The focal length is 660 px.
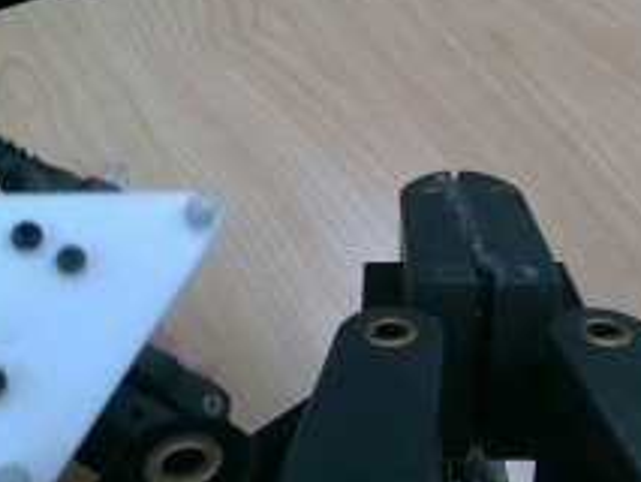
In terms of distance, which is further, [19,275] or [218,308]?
[218,308]

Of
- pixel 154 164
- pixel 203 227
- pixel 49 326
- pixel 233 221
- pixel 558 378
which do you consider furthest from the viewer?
pixel 154 164

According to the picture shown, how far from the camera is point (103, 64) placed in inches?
13.66

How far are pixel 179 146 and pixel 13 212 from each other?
207 millimetres

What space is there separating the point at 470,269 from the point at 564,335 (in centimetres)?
1.5

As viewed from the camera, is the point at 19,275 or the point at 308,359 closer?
the point at 19,275

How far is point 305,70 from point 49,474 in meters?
0.266

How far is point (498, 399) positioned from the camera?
79 mm

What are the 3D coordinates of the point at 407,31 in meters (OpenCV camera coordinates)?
(0.047, -0.112, 0.342)

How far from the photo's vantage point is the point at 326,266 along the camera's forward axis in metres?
0.263

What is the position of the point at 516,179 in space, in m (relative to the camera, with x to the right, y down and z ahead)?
(0.086, -0.027, 0.278)

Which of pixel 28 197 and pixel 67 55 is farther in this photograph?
pixel 67 55

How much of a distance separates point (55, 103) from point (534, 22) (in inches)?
9.82

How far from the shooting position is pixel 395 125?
0.304m

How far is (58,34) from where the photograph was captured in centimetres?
36.4

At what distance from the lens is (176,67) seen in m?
0.340

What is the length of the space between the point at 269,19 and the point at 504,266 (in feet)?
1.016

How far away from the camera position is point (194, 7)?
0.369m

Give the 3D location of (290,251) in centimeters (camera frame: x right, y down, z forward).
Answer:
(-1.1, 0.4, 26.9)

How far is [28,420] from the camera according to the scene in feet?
0.311

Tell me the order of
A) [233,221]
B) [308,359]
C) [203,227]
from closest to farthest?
[203,227] < [308,359] < [233,221]

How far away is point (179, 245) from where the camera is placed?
0.387 feet

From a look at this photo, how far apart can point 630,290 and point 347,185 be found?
0.407 feet
